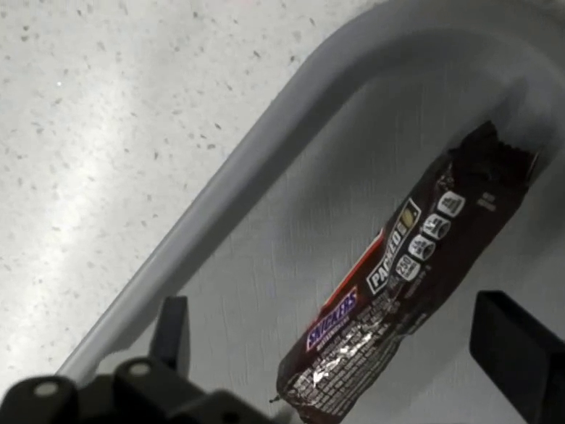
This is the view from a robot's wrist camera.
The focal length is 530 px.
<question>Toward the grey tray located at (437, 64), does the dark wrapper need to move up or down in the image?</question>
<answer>Up</answer>
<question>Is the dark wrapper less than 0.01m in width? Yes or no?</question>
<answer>No</answer>
